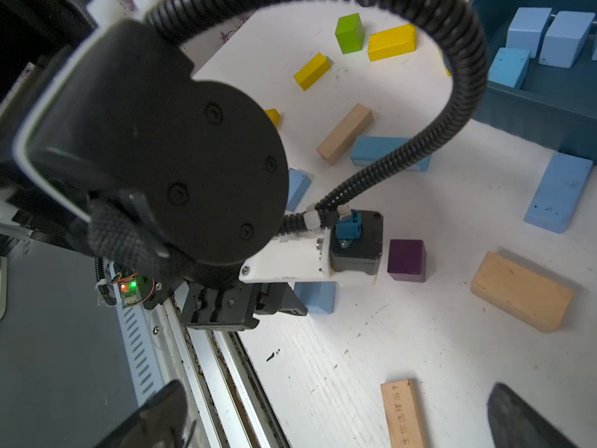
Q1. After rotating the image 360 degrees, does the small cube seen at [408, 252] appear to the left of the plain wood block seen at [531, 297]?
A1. yes

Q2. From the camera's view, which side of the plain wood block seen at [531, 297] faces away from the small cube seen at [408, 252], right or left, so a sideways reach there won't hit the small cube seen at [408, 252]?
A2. right

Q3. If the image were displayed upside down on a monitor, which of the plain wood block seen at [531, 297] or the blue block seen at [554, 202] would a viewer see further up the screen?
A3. the plain wood block

